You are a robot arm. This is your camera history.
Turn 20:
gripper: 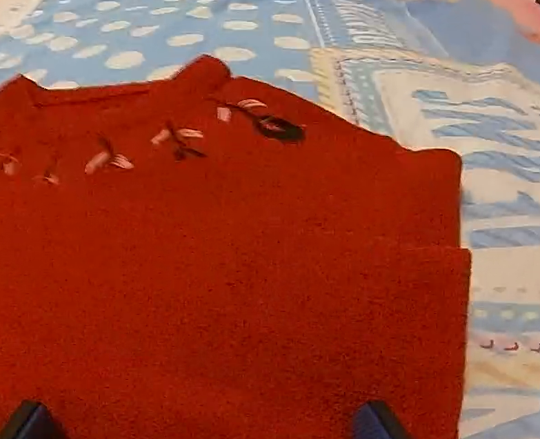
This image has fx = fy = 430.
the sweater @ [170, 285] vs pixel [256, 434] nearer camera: Pixel [256, 434]
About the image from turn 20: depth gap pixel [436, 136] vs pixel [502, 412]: 119 mm
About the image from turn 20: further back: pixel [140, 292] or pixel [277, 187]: Pixel [277, 187]
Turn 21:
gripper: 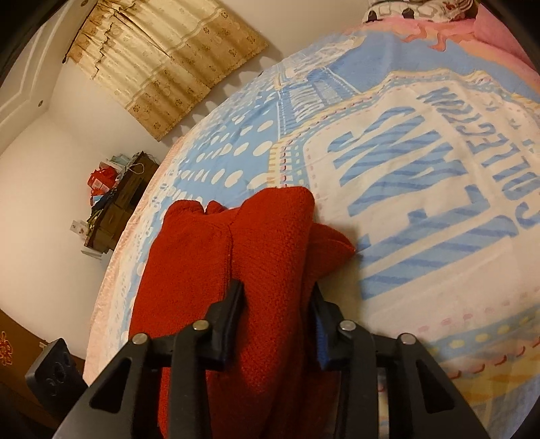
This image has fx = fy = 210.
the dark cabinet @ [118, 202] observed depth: 1613 mm
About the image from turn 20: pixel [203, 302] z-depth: 130 mm
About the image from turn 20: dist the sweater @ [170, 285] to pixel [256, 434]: 57 mm
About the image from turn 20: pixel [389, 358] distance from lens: 120 mm
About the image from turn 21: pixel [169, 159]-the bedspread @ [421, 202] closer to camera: The bedspread @ [421, 202]
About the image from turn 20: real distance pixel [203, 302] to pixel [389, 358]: 60 mm
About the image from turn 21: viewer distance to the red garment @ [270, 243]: 107 mm
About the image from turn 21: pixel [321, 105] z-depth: 231 mm
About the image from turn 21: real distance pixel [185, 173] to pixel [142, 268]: 263 mm
